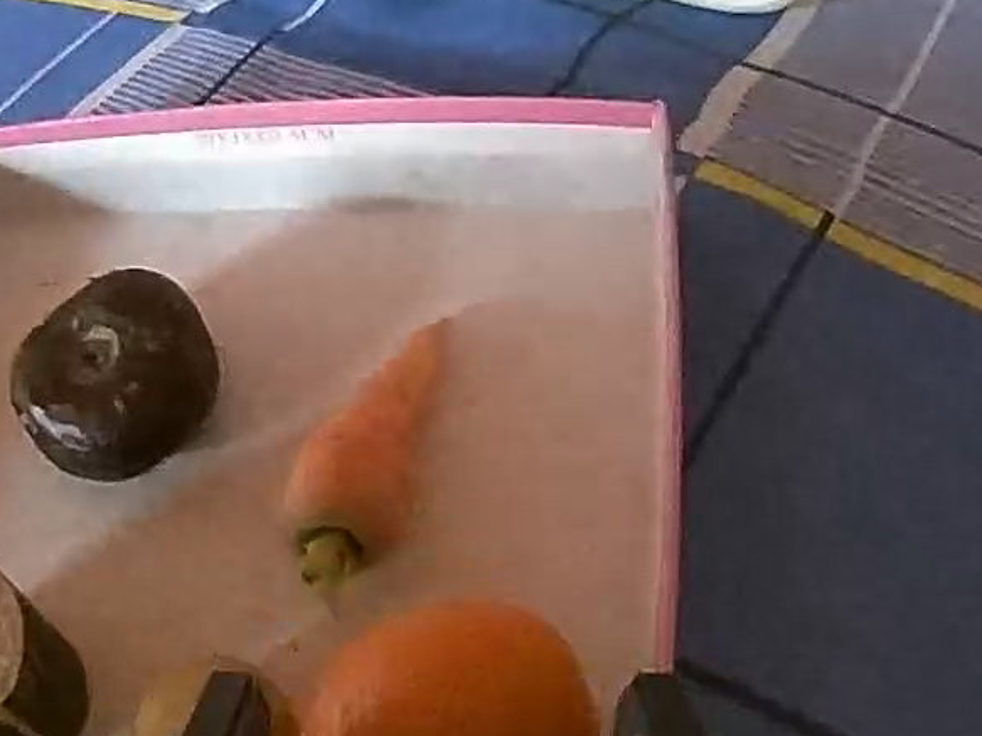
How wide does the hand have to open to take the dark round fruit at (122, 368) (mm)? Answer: 41 mm
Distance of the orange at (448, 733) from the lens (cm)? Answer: 12.5 cm
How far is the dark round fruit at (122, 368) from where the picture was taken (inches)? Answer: 7.3 in
